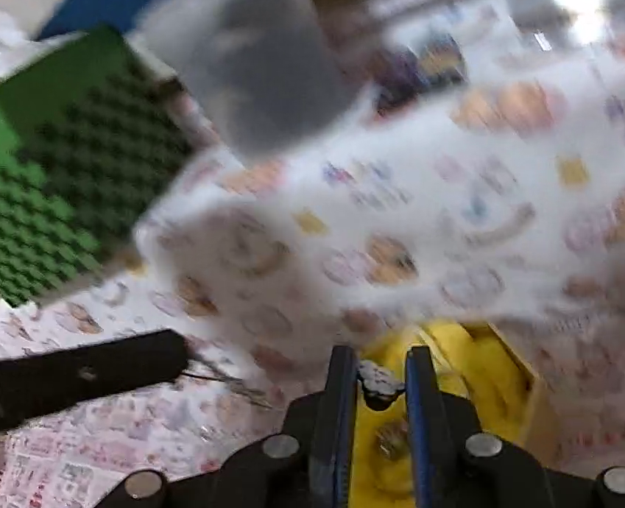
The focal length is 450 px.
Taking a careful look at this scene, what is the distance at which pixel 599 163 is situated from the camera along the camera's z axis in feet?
0.553

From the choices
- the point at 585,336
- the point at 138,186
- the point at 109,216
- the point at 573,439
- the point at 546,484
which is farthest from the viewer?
the point at 138,186

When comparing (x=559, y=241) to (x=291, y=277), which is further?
(x=291, y=277)

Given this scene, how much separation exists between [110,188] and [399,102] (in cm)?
18.7

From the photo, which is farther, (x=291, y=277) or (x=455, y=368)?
(x=291, y=277)

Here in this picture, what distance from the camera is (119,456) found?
0.336 meters

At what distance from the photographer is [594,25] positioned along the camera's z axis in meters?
0.167

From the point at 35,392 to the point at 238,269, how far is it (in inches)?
6.95

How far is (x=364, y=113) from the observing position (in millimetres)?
222

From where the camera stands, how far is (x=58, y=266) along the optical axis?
10.95 inches

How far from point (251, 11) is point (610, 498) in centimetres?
22.2

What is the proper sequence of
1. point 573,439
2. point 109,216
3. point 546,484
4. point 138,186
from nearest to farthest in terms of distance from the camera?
1. point 546,484
2. point 573,439
3. point 109,216
4. point 138,186

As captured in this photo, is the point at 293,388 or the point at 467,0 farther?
the point at 293,388

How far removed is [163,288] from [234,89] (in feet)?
0.472

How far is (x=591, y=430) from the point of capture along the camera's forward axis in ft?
0.575

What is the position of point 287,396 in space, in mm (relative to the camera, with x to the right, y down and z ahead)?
(-19, 97, 299)

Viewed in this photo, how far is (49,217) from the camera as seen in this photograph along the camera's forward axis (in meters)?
0.247

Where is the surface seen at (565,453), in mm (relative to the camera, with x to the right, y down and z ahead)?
(116, 96, 174)

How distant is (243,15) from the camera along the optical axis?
0.192 meters

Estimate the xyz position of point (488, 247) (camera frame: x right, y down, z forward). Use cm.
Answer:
(8.6, -0.3, 20.9)

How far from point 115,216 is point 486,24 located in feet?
0.845

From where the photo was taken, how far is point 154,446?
32.9 cm

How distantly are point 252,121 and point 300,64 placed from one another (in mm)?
39
